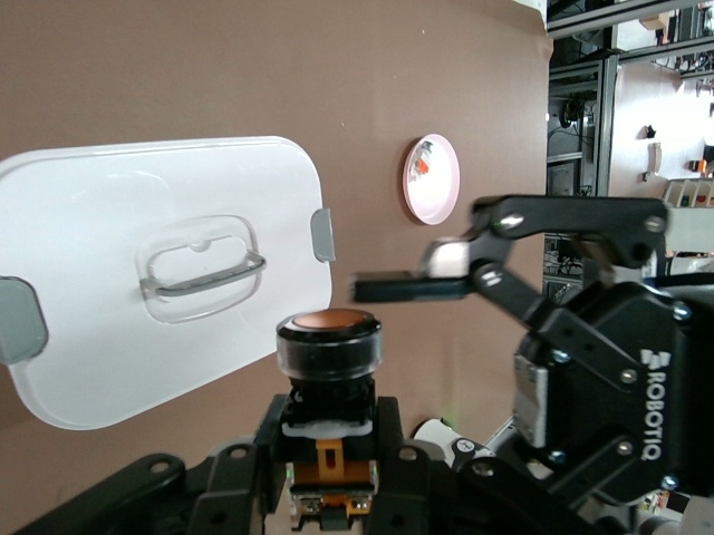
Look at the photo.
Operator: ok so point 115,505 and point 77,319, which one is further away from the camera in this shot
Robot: Point 77,319
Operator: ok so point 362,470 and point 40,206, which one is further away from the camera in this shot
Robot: Point 40,206
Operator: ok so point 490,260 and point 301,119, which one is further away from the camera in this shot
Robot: Point 301,119
